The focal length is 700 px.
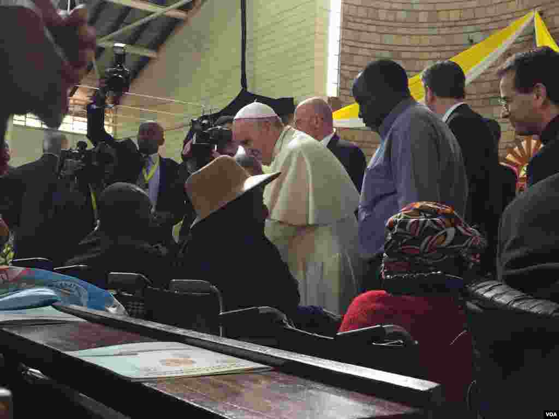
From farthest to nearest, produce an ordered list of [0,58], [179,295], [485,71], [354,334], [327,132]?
[485,71] → [327,132] → [179,295] → [354,334] → [0,58]

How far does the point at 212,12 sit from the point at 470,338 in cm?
705

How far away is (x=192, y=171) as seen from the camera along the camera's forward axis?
3.95 meters

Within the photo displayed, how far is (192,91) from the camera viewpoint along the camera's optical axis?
8430mm

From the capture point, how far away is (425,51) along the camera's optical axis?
22.7 ft

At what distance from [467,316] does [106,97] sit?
87 centimetres

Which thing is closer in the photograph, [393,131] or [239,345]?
[239,345]

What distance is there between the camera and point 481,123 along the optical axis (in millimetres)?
3178

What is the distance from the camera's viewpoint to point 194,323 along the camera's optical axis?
87.0 inches

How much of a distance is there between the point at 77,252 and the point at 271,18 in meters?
5.71

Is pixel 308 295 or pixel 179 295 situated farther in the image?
pixel 308 295

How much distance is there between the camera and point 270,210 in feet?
10.7

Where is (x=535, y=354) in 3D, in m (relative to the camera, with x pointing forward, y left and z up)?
(1.12, -0.41, -0.23)

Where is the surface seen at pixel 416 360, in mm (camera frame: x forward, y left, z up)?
(1551, -306, -337)

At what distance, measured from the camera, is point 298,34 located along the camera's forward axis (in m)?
7.33

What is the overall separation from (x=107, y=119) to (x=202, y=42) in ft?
25.3

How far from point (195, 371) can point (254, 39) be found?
7.66 meters

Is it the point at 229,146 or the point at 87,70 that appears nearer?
the point at 87,70

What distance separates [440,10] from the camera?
6840mm

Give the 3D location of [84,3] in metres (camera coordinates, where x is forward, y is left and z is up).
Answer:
(0.44, 0.12, 0.13)

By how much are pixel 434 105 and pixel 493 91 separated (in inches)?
127

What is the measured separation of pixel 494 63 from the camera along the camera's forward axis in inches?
245

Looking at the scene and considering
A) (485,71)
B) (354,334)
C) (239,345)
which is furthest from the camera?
(485,71)
